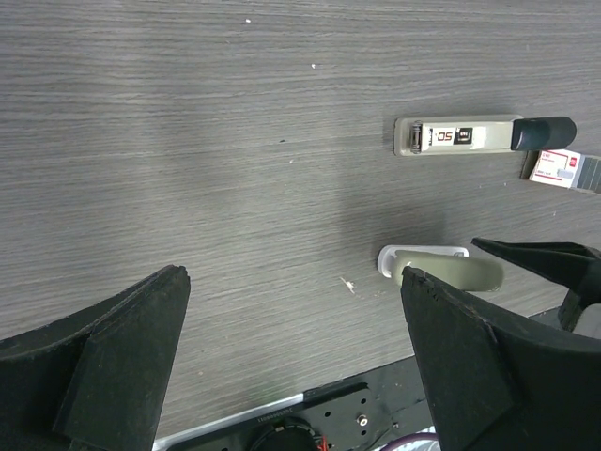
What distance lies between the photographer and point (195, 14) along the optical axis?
239 millimetres

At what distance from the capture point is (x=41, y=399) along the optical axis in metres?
0.064

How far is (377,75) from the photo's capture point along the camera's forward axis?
29.7cm

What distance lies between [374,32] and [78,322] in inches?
11.36

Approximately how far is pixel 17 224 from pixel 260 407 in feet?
0.799

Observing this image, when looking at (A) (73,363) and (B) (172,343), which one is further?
(B) (172,343)

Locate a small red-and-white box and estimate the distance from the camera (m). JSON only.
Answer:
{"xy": [562, 169], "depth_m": 0.389}

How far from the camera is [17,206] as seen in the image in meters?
0.228

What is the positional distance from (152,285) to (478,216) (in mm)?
348

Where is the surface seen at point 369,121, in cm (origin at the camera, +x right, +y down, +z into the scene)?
(5.6, -8.8, 30.5)

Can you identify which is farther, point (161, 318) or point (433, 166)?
point (433, 166)

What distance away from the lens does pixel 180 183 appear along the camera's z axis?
26.2cm

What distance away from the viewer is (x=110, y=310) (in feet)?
0.313

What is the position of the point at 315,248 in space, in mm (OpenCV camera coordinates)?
(12, 18, 316)

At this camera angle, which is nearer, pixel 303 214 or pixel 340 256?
pixel 303 214

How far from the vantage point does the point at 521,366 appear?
7.0cm

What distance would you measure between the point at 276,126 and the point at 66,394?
23.5 cm

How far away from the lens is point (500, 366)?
7.7 centimetres
